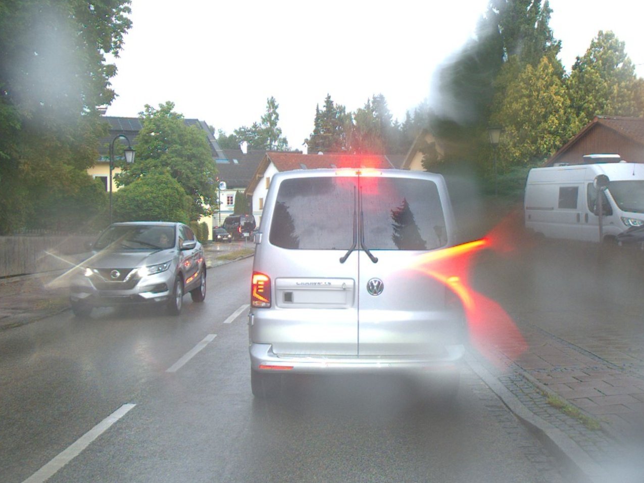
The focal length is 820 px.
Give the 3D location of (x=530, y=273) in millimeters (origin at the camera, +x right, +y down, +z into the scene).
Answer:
(5553, 817, 21600)

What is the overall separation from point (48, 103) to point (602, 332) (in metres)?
14.4

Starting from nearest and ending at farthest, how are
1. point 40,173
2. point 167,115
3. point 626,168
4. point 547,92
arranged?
point 626,168 < point 40,173 < point 547,92 < point 167,115

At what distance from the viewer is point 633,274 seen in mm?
14154

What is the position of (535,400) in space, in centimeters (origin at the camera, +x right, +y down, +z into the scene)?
(184, 130, 699)

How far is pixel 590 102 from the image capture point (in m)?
27.7

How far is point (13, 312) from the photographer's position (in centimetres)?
1470

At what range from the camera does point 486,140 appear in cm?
2946

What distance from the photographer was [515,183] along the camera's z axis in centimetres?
2694

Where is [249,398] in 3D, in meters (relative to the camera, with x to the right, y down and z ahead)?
(-0.57, 1.19, 6.50)

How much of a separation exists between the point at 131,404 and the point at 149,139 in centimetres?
4763

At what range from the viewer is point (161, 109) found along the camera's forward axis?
53466 millimetres

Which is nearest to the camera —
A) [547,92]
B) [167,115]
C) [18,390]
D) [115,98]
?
[18,390]

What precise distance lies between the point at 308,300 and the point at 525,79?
23533mm

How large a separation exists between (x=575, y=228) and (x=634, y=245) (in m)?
6.27

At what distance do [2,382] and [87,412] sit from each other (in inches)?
79.6

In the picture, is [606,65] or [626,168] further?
[606,65]

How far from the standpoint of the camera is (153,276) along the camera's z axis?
1382 centimetres

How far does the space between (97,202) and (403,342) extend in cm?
3758

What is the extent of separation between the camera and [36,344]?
11.0 m

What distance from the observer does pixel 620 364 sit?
856cm

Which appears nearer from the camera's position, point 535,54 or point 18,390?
point 18,390
